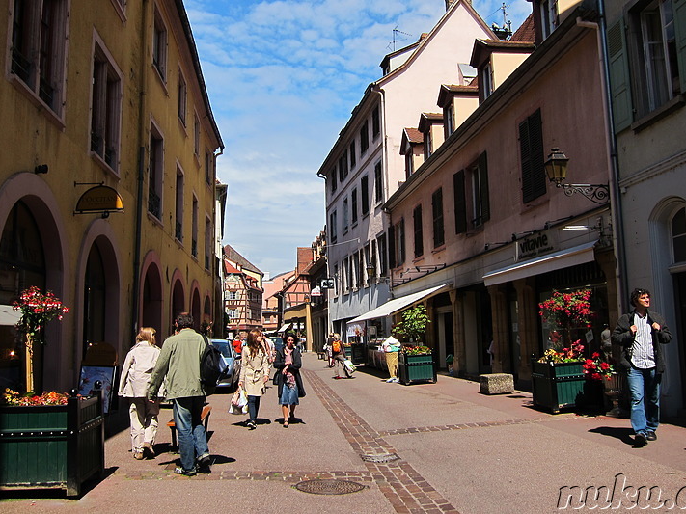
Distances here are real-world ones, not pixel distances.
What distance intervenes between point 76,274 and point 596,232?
29.6 ft

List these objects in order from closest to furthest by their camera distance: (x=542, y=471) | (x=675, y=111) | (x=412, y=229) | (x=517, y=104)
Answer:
1. (x=542, y=471)
2. (x=675, y=111)
3. (x=517, y=104)
4. (x=412, y=229)

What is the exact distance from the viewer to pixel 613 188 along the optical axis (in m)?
10.8

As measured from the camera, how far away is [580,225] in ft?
40.0

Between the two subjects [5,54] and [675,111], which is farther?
[675,111]

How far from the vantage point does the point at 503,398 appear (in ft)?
43.4

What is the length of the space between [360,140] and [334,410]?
2331 cm

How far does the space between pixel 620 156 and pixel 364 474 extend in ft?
23.6

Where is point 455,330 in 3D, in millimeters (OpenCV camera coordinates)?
(3518, 2283, 19690)

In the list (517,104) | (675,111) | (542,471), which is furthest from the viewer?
(517,104)

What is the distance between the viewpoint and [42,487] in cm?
565

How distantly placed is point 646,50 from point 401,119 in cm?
1906

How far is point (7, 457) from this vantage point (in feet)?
18.5

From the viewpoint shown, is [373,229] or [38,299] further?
[373,229]

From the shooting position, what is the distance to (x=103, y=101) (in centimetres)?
1170

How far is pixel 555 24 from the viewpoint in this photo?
13.7 metres

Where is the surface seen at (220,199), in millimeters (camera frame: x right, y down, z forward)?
(-7641, -3612, 39499)

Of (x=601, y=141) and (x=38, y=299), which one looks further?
(x=601, y=141)

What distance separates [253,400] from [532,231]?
7.52 metres

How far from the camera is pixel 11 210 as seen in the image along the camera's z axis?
8.13 m

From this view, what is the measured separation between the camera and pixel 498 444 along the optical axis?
820 centimetres

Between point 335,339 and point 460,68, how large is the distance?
561 inches

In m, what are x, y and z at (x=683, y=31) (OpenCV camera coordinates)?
(4.91, -3.25, 9.10)
